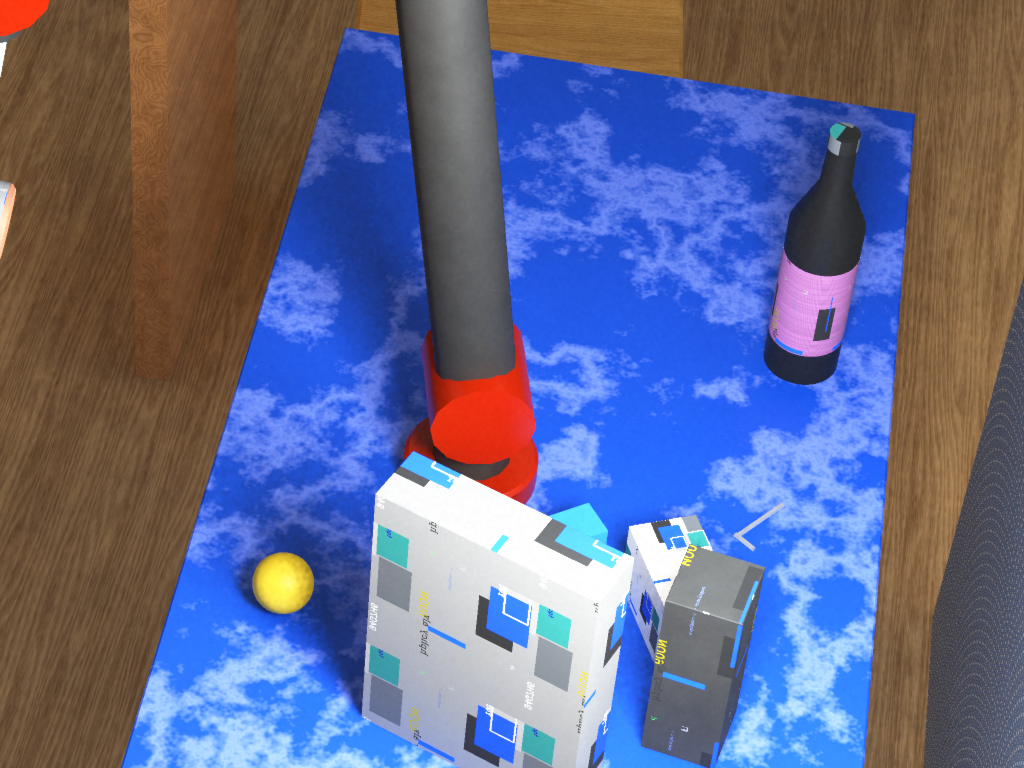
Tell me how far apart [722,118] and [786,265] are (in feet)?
1.361

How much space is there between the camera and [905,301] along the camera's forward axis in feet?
14.306

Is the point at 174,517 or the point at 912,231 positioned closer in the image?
the point at 174,517

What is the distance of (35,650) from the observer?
377.8 cm

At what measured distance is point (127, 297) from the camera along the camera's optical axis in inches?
167.10

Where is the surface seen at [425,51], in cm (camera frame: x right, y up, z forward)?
(-7.2, 27.5, 247.2)

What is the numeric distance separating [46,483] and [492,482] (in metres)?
1.287

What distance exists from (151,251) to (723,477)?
127.2 cm

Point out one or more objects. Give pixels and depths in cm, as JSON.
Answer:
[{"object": "box", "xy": [489, 625], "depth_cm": 249.5}]

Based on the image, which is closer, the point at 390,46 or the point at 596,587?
the point at 596,587

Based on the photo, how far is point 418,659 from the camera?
257.7 cm

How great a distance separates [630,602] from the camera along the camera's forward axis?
9.149 ft

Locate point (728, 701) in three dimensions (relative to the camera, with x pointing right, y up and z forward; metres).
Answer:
(0.189, -0.277, 2.605)

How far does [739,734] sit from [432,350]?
1.507 ft

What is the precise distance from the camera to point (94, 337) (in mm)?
4183

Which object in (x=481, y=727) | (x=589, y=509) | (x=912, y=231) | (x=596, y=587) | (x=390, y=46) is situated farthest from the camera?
(x=912, y=231)

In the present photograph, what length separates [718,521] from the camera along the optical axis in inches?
113.31

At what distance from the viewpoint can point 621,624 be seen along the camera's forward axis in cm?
249.1
